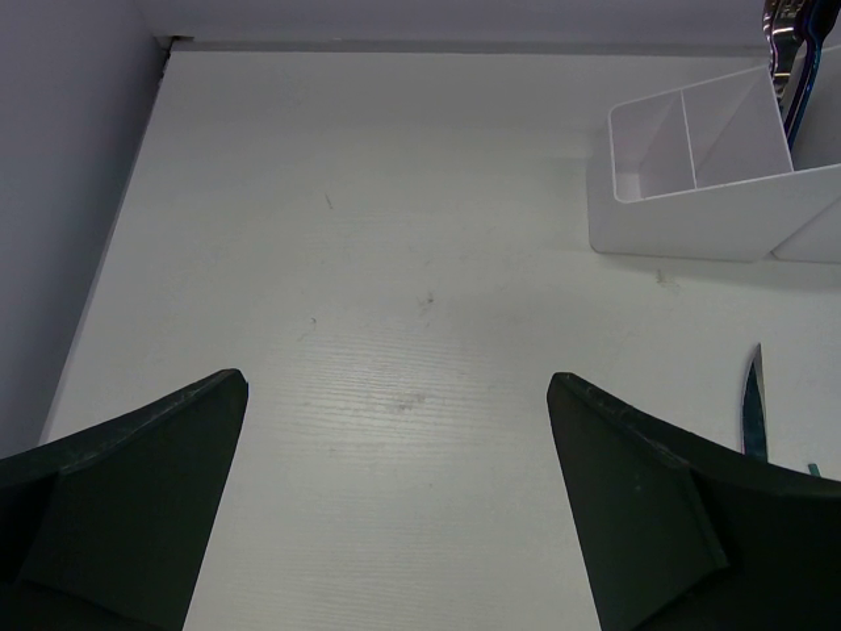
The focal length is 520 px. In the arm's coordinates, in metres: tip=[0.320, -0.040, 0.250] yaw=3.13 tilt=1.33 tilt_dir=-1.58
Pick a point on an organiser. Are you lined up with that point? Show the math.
Organiser: at (693, 174)
Where the gripper would land if it went straight down: (414, 491)
Error right in the image ≈ 0.201 m
Error up in the image ≈ 0.204 m
Image right, in the arm's axes = (cos(yaw), sin(yaw)) = (cos(3.13), sin(3.13)) = (-1.000, 0.012)
Image up, in the arm's axes = (-sin(yaw), cos(yaw)) = (-0.012, -1.000)
Move = error right × image right + error up × image up = 0.201 × (-1.000, 0.012) + 0.204 × (-0.012, -1.000) = (-0.203, -0.202) m
Target = tip + move = (0.320, -0.040) + (-0.203, -0.202) = (0.117, -0.242) m
Distance to move = √((-0.203)² + (-0.202)²) = 0.286 m
Lined up (within 0.02 m)? 0.286 ≥ 0.02, so no
